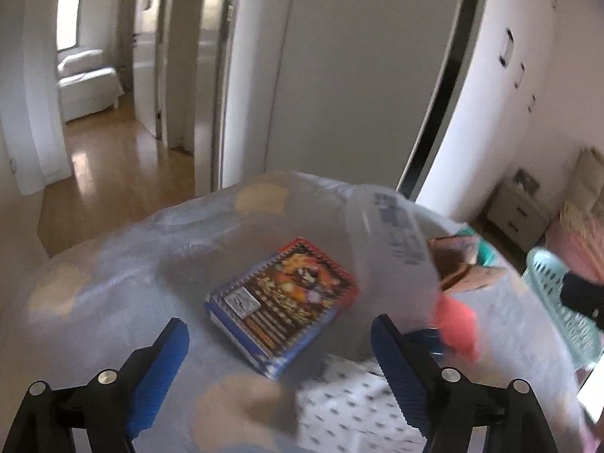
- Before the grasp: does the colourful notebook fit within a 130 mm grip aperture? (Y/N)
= Y
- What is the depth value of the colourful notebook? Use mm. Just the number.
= 171
